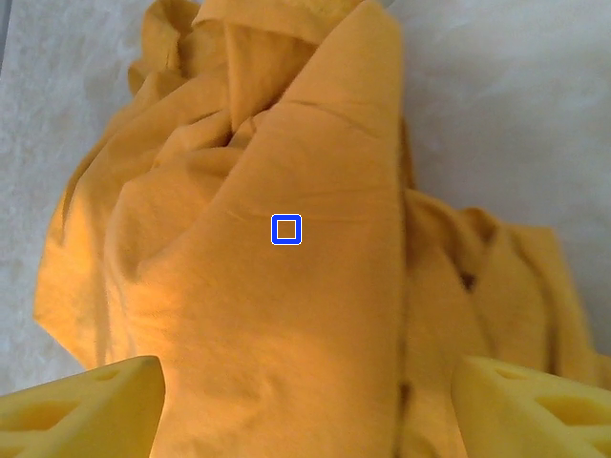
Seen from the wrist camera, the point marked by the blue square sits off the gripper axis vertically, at 1.4 centimetres up.
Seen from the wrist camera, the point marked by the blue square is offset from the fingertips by 0.7 centimetres left.
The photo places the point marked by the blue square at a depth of 13.7 centimetres.
